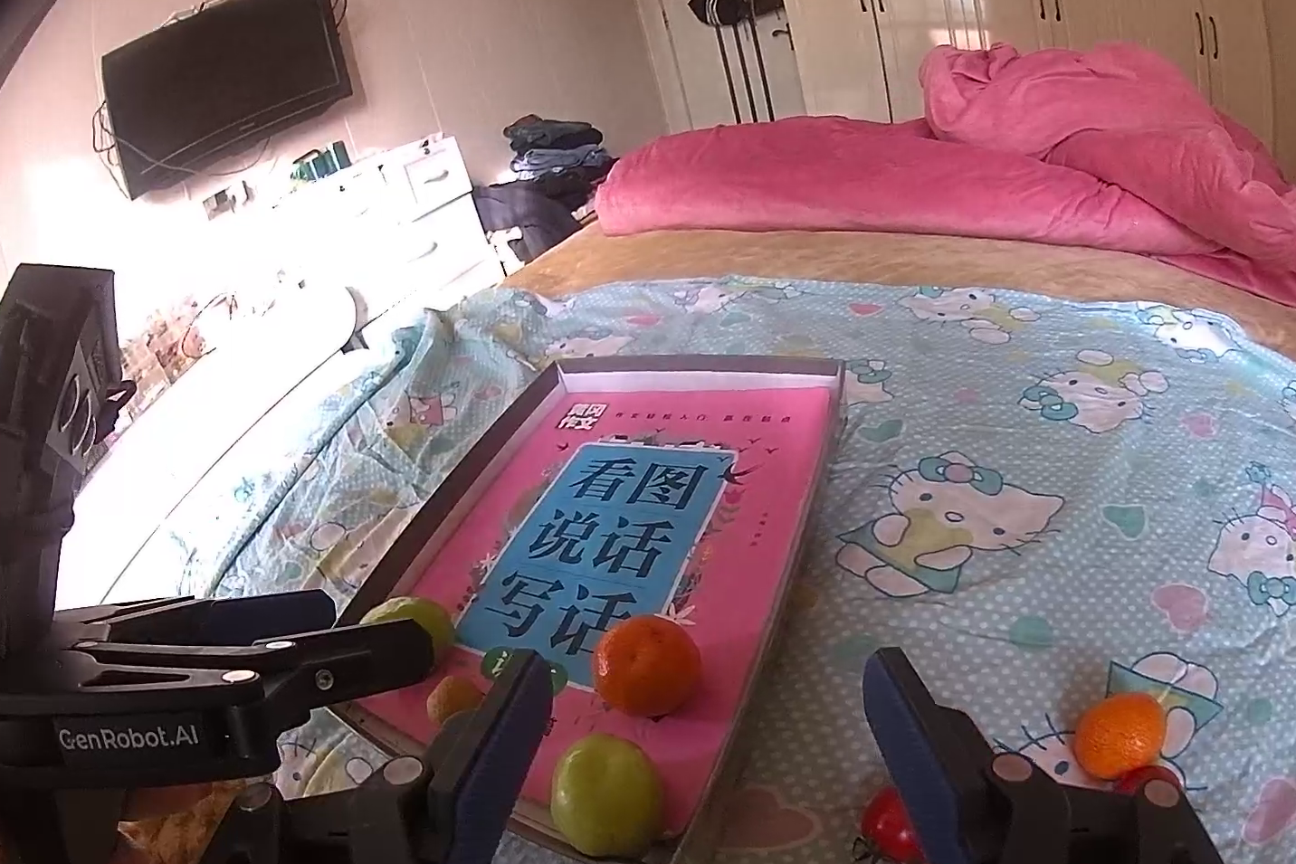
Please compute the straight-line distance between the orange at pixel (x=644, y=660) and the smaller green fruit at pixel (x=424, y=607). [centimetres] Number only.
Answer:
12.8
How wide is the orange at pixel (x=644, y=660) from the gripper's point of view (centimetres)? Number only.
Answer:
4.2
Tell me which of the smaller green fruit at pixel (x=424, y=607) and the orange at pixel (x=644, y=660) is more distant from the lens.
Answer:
smaller green fruit
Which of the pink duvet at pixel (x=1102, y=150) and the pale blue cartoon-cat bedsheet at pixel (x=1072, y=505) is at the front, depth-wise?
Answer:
pale blue cartoon-cat bedsheet
